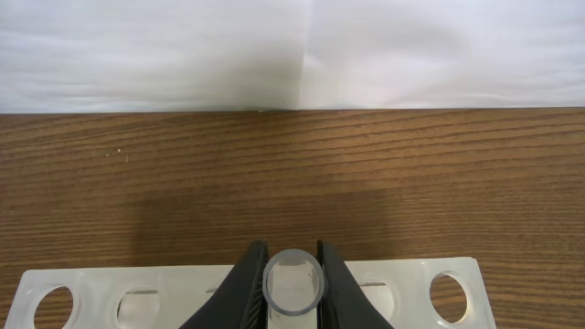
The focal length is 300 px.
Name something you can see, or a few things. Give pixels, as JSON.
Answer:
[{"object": "rack", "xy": [401, 283]}]

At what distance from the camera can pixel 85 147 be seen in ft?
0.798

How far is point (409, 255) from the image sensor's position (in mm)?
212

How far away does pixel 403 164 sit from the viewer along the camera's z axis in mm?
244

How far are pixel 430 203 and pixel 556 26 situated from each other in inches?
5.61

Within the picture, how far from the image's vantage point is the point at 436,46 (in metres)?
0.206

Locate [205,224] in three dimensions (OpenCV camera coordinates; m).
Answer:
(-0.064, 0.041, 0.217)

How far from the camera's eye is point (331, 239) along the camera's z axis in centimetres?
21.5

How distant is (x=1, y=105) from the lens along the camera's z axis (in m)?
0.250

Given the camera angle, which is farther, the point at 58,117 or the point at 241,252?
the point at 58,117

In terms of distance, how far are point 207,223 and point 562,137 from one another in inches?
12.23

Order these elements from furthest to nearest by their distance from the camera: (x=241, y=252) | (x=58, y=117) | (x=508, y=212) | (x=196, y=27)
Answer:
1. (x=58, y=117)
2. (x=508, y=212)
3. (x=241, y=252)
4. (x=196, y=27)

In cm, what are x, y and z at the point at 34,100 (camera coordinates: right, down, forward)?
(-21.6, -5.6, 24.8)

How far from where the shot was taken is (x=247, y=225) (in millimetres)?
217

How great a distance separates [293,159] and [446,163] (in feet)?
0.416

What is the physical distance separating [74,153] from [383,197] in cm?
25.0

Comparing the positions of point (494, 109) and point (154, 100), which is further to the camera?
point (494, 109)

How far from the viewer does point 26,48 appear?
0.657 feet
